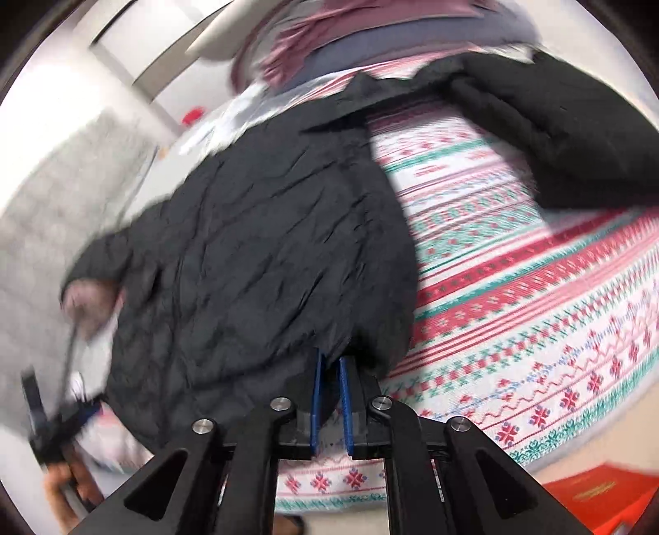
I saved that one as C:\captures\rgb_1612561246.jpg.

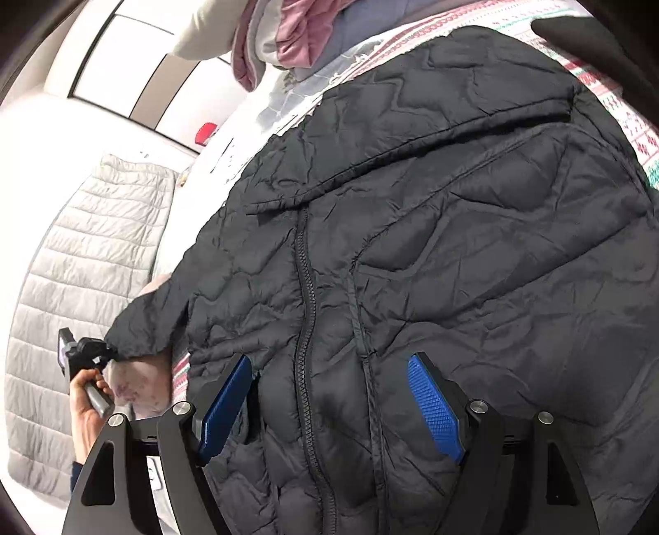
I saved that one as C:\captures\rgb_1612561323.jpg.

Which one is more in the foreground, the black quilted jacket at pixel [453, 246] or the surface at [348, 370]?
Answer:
the black quilted jacket at pixel [453, 246]
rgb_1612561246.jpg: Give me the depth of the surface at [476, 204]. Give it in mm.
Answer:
182mm
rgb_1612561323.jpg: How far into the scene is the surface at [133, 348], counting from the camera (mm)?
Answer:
397mm
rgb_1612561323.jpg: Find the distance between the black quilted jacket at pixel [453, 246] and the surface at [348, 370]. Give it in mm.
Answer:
106mm
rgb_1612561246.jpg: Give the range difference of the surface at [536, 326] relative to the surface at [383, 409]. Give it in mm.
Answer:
49mm
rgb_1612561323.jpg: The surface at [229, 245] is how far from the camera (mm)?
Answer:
353mm
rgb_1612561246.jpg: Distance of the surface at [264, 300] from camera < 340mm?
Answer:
yes
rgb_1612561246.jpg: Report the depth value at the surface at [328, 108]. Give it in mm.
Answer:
312mm
